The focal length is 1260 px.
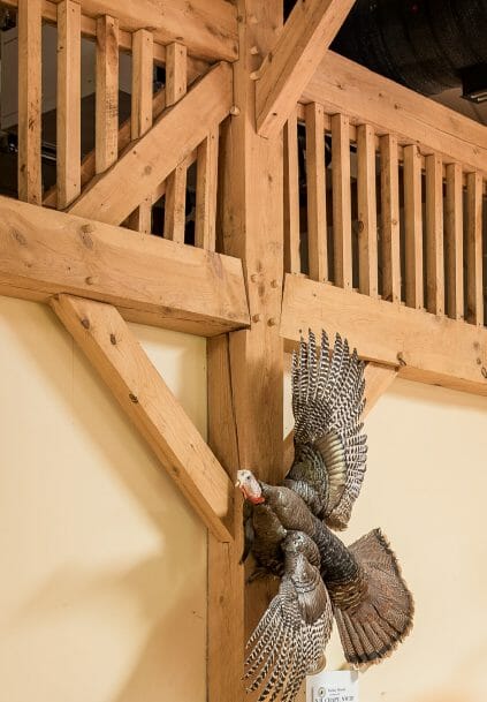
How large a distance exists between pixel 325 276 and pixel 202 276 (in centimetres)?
67

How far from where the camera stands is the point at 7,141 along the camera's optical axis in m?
5.29

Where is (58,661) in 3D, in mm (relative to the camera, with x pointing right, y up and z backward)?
(-515, -861, -3516)

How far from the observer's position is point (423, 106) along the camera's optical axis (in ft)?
16.0

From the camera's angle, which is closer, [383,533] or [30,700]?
[30,700]

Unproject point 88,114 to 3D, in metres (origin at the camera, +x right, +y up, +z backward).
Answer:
(-0.64, 0.98, -5.22)

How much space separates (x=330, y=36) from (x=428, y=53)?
692 millimetres

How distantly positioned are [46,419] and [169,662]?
2.82 ft

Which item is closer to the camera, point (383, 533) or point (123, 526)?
point (123, 526)

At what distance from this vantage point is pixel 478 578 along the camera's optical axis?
5.02m

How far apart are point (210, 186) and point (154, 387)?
73 centimetres

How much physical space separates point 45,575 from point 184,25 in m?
1.77

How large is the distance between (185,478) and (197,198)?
2.96 feet

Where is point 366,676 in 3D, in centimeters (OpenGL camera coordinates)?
(44, -115, -447)

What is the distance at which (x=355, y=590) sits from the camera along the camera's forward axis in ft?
13.3

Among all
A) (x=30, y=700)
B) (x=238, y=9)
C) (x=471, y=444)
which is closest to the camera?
(x=30, y=700)

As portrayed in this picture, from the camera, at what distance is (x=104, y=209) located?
12.1ft

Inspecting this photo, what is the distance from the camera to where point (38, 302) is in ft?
11.9

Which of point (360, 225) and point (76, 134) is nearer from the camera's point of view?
point (76, 134)

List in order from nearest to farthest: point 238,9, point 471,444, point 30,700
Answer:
point 30,700 → point 238,9 → point 471,444

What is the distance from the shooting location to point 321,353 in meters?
4.00

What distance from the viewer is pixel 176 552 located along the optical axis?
3.91 m

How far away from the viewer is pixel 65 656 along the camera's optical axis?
3.54 m
